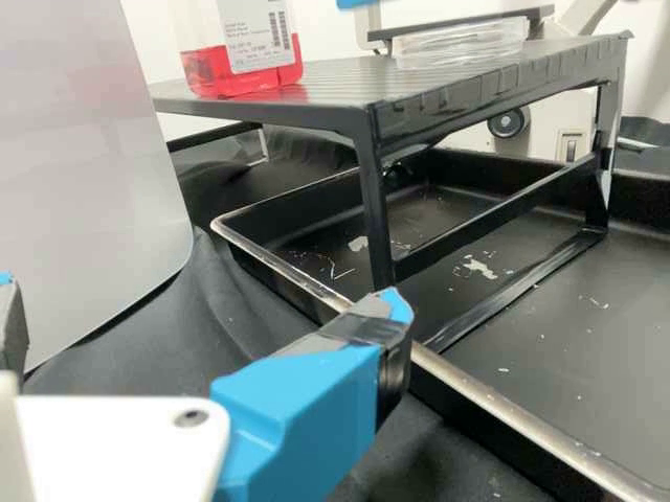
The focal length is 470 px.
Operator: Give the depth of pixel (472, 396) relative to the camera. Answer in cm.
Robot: 20.0 cm
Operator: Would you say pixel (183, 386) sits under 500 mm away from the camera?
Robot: Yep
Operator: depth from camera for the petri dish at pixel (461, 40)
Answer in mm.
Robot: 304 mm
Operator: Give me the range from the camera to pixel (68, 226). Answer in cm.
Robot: 35.0 cm
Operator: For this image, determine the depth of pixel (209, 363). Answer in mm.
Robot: 316 mm
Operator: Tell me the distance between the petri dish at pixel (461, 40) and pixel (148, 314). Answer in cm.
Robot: 31.6 cm
